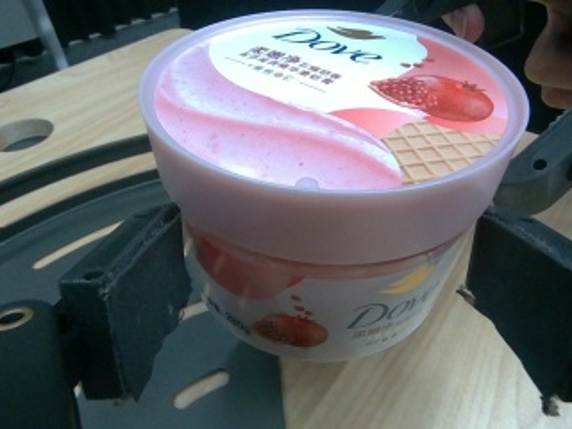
Query: How far off is the spot at pixel (x=485, y=159) from whoever took this picture?
A. 0.8 inches B. 2.8 inches C. 1.4 inches
Result: B
Query: camera distance: the spot at pixel (x=420, y=403) less than the spot at pixel (x=386, y=58)?
A. No B. Yes
Result: A
Query: From the viewpoint of this shot, is the spot at pixel (x=211, y=84) under 8 inches away?
A. Yes B. No
Result: A
Query: From the camera, how far is the spot at pixel (x=199, y=383)?
A. 6.8 inches B. 21.0 inches C. 12.0 inches
Result: A
Query: Tell me if the spot at pixel (x=161, y=292) is nearer to the camera than 6 inches.
A. No B. Yes
Result: B
Query: What's the distance to the spot at pixel (x=469, y=313) from the camera position?
A. 4.3 inches B. 7.9 inches
Result: B
Query: If I drew a straight line from the spot at pixel (x=420, y=403) to the spot at pixel (x=199, y=383), how long would it be?
A. 2.2 inches B. 3.9 inches C. 1.2 inches D. 6.8 inches
Result: B
Query: Give me the direct distance from the spot at pixel (x=485, y=159) to the spot at pixel (x=386, y=58).
A. 1.6 inches B. 2.9 inches
Result: A
